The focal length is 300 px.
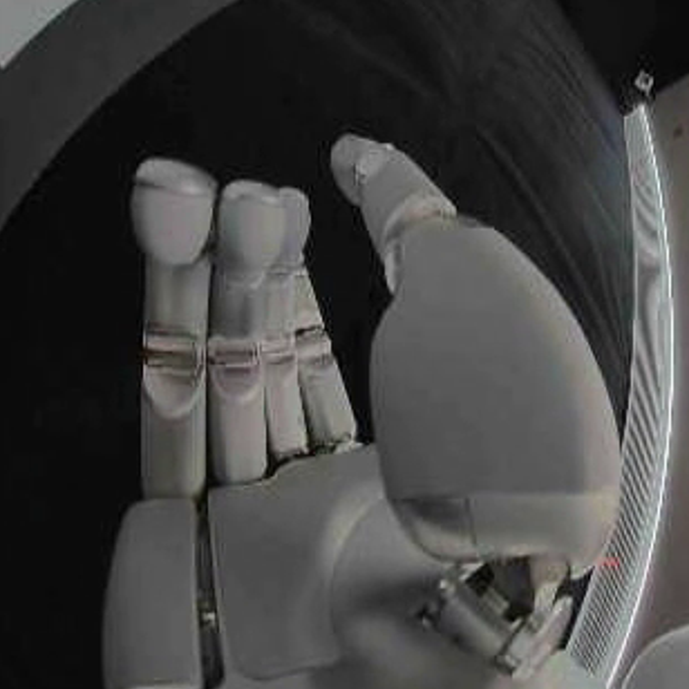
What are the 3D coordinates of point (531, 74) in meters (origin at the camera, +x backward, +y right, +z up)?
(-1.019, 0.914, 1.011)

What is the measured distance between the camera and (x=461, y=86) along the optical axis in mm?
796

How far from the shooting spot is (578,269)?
1.043 meters

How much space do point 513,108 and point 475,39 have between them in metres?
0.281

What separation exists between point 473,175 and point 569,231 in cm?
63.2

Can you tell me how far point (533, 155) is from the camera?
949mm

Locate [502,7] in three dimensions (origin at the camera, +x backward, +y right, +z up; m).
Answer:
(-0.989, 0.820, 1.359)

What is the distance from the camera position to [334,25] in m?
0.601

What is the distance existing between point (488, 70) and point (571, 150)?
65.5cm

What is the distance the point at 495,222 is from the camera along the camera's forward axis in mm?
820

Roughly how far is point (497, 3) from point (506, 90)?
585 millimetres

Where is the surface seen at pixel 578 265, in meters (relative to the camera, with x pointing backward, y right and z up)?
(-1.045, 1.019, 0.236)

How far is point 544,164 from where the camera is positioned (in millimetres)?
981

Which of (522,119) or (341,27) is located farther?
(522,119)

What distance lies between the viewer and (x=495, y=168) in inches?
32.93

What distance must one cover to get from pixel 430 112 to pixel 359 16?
316 millimetres

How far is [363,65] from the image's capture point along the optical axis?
63.6 centimetres

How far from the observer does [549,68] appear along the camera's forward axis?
3.697 ft

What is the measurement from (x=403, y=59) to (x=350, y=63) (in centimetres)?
20.7
